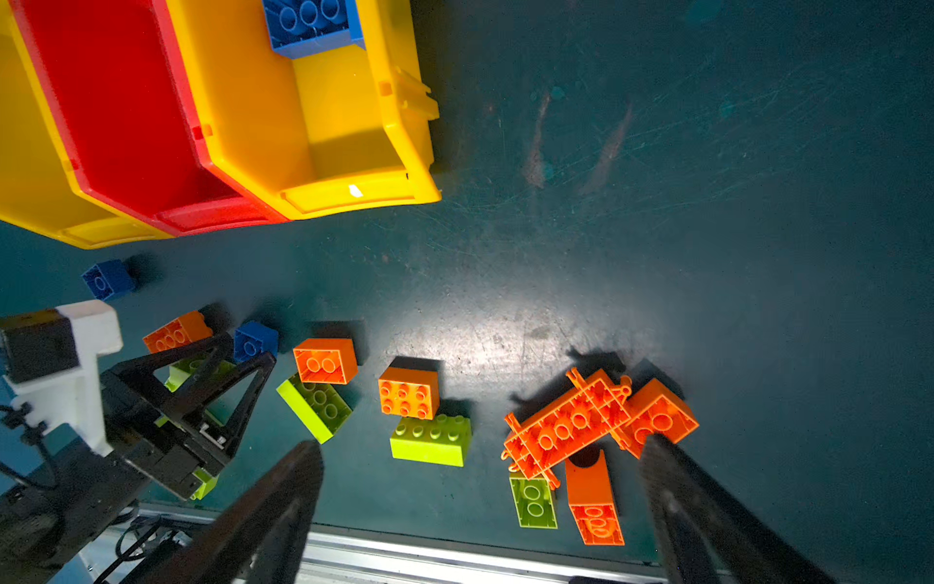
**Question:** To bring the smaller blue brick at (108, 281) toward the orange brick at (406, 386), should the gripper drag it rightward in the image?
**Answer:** Yes.

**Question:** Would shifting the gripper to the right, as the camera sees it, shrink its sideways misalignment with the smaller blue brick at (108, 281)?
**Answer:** No.

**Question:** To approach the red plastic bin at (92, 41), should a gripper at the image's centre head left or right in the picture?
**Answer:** Left.

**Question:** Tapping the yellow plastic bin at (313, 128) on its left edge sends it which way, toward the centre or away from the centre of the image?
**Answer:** Toward the centre.

